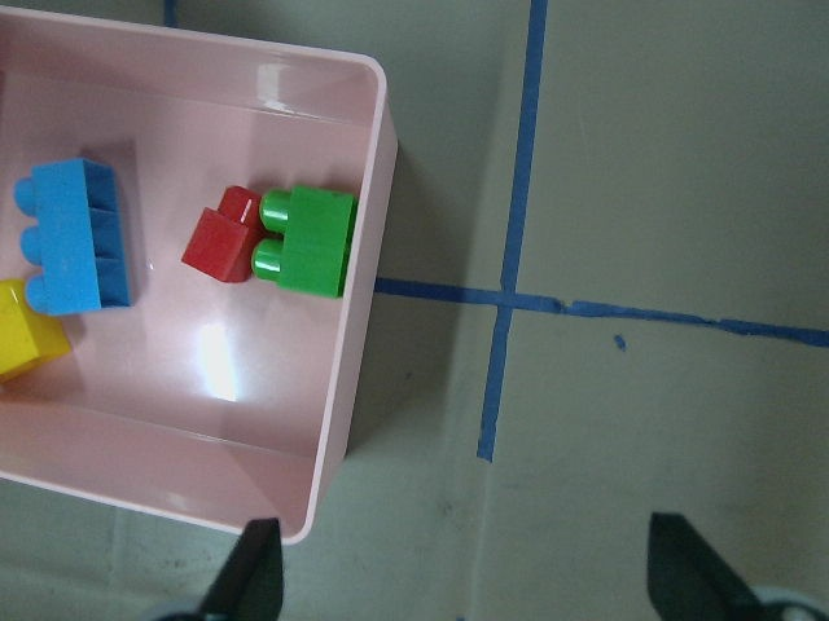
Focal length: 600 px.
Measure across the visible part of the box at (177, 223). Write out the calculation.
Real size ≈ 24.0 cm
Endpoints: (138, 510), (204, 35)
Size in the image = √((204 − 138)² + (510 − 35)²) = 480 px
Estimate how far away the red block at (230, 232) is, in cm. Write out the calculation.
Real size ≈ 5.8 cm
Endpoints: (211, 276), (250, 191)
Size in the image = √((250 − 211)² + (276 − 191)²) = 94 px
Distance = focal length × real size / size in the image = 600 × 5.8 / 94 = 37.0 cm
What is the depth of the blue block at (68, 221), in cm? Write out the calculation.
Real size ≈ 9.2 cm
Endpoints: (61, 162), (80, 311)
Size in the image = √((80 − 61)² + (311 − 162)²) = 150 px
Distance = focal length × real size / size in the image = 600 × 9.2 / 150 = 36.8 cm
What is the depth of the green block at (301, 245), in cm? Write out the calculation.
Real size ≈ 6.2 cm
Endpoints: (294, 291), (311, 187)
Size in the image = √((311 − 294)² + (291 − 187)²) = 105 px
Distance = focal length × real size / size in the image = 600 × 6.2 / 105 = 35.4 cm
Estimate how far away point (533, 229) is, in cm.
37.6
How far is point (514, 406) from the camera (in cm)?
38.3
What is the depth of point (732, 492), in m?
0.370
